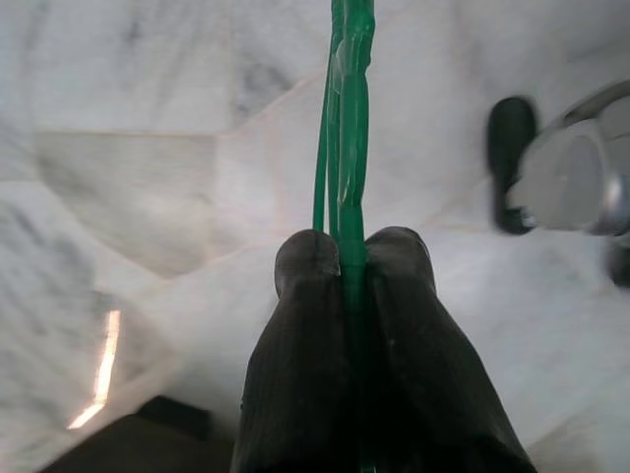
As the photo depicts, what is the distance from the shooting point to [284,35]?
562 mm

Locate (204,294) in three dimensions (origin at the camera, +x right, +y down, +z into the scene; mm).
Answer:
(-196, 95, 693)

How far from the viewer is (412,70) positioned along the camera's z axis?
1.797 ft

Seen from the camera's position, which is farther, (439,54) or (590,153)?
(439,54)

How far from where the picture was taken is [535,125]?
20.76 inches

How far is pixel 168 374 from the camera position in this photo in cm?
79.8

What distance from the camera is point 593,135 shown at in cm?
28.9

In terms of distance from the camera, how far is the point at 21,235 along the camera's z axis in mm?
762

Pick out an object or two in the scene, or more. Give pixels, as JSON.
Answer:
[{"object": "thin green hanger", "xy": [345, 118]}]

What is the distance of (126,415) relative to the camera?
0.76 meters

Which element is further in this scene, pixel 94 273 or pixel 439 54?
pixel 94 273

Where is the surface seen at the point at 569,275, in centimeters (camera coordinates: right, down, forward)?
(38.1, 5.3, 58.9)

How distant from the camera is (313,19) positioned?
1.814 ft

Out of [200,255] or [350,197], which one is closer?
[350,197]

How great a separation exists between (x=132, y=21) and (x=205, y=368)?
61.1cm

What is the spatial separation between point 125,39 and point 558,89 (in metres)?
0.63

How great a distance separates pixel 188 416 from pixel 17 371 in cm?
39.3

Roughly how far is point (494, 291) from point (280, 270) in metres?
0.60
